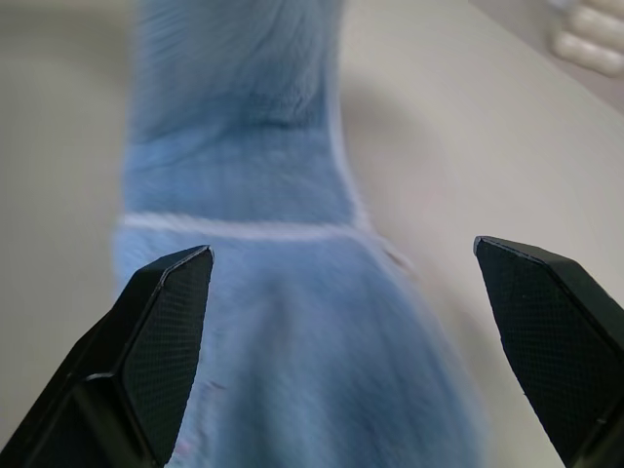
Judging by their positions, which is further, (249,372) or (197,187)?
(197,187)

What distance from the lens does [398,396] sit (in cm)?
12.6

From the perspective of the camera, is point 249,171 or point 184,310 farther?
point 249,171

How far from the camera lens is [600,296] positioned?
66 mm

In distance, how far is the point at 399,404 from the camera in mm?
124

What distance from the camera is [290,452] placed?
0.113 metres

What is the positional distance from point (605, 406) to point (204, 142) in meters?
0.191

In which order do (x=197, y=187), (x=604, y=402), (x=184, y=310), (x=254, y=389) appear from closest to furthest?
(x=604, y=402), (x=184, y=310), (x=254, y=389), (x=197, y=187)

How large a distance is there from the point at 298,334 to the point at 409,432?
47mm

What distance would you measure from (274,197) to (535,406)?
140mm

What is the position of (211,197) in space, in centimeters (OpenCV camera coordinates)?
(-4.6, -1.7, 18.5)

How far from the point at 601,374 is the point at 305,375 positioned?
0.086m

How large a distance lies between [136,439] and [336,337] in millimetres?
85

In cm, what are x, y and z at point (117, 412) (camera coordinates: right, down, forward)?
(-2.9, 2.8, 5.9)

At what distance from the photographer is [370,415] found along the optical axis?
12.1cm

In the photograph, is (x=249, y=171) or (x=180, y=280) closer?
(x=180, y=280)

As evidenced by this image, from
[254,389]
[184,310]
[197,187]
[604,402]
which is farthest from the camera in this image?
[197,187]

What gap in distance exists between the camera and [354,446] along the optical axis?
0.115m

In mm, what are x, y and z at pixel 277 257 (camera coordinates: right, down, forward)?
(-13, 10, 164)

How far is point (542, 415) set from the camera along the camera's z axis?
7.5 centimetres

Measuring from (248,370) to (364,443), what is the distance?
0.142 ft

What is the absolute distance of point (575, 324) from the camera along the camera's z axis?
0.065 meters

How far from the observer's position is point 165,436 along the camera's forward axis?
7.0cm
